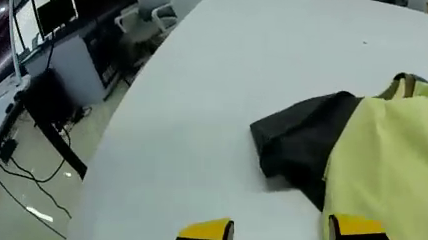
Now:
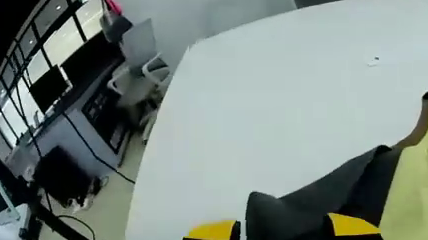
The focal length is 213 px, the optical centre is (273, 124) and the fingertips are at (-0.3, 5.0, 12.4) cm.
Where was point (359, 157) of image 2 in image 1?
[324, 95]
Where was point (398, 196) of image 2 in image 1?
[355, 128]
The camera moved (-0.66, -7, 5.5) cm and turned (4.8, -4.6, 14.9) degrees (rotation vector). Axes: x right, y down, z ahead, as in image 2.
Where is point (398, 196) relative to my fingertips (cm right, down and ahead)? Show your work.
In image 1: (355, 128)
Lens distortion: too large to triangulate
Estimated depth: about 16.6 cm
Right of the camera: about 11.7 cm
Down from the camera: about 6.8 cm
Offset = (right, down, depth) - fingertips = (11.7, 6.8, 16.6) - (-0.3, 5.0, 12.4) = (12.0, 1.8, 4.2) cm
Would the fingertips close on that exact spot? no
